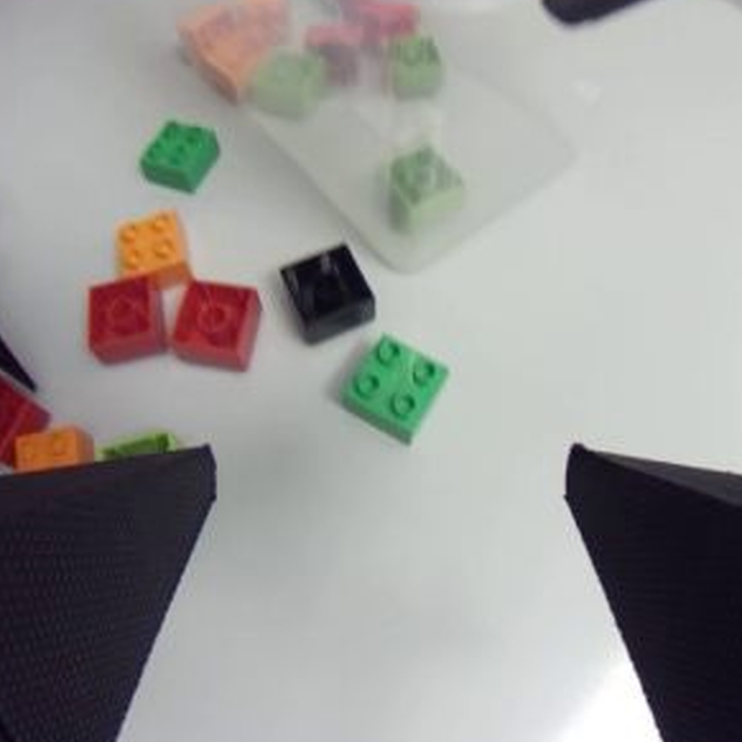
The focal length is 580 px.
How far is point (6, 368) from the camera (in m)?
0.219
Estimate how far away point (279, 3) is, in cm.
19.0
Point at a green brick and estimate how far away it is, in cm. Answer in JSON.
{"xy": [399, 383], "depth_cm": 22.7}
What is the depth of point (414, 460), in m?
0.231
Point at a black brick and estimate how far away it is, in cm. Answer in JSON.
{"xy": [327, 286], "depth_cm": 24.8}
